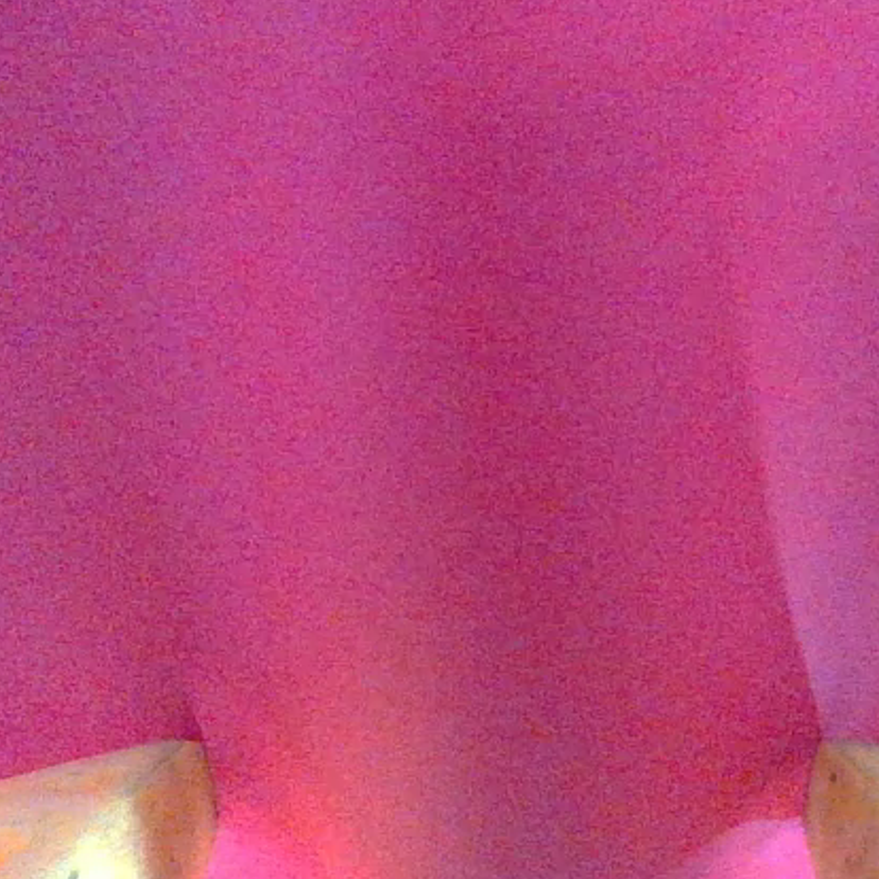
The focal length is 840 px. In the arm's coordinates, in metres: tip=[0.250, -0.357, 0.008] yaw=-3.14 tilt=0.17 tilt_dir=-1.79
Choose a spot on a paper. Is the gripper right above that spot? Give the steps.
Paper: pixel (497, 387)
Spot straight below the gripper: (506, 731)
Error right in the image ≈ -0.002 m
Error up in the image ≈ 0.041 m
Image right, in the arm's axes = (cos(yaw), sin(yaw)) = (cos(-3.14), sin(-3.14)) = (-1.000, -0.002)
Image up, in the arm's axes = (-sin(yaw), cos(yaw)) = (0.002, -1.000)
Move = error right * image right + error up * image up = -0.002 * (-1.000, -0.002) + 0.041 * (0.002, -1.000) = (0.002, -0.041) m
New position = tip + move = (0.250, -0.357) + (0.002, -0.041) = (0.252, -0.398) m
Distance to move = sqrt(0.002^2 + (-0.041)^2) = 0.041 m
Lined up (within 0.02 m)? 0.041 >= 0.02, so no
